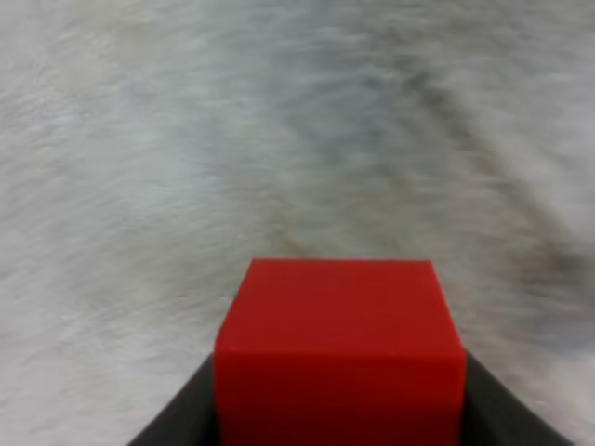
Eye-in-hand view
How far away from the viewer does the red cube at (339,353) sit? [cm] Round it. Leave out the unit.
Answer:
9
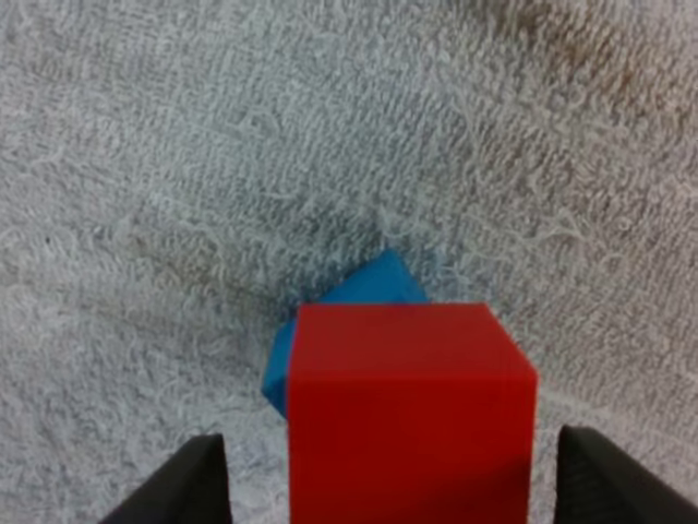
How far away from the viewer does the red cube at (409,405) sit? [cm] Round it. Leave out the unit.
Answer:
10
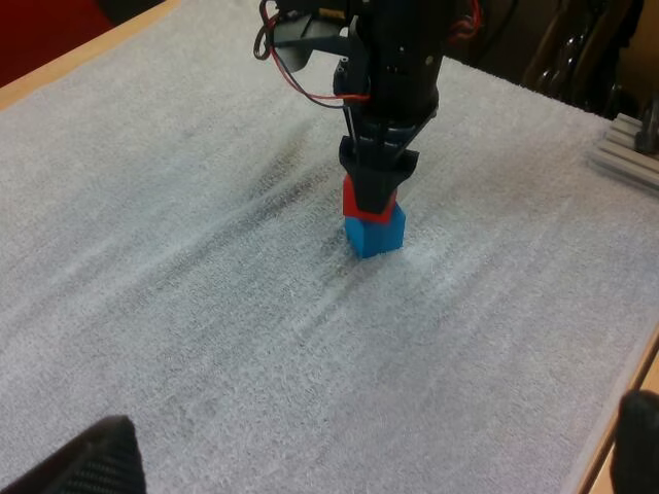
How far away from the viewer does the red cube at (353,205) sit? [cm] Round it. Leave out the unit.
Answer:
48
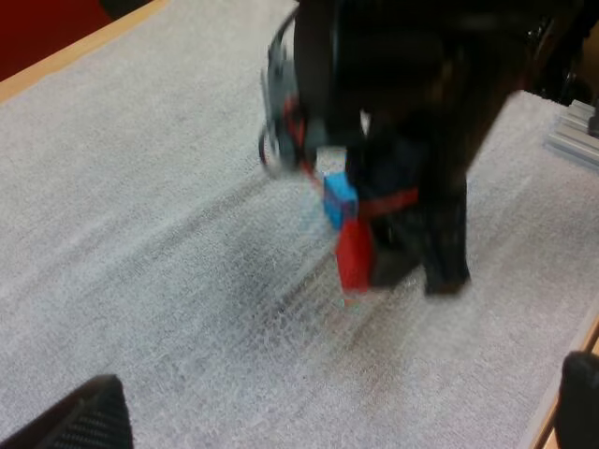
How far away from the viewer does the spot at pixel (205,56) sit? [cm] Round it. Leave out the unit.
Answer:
55
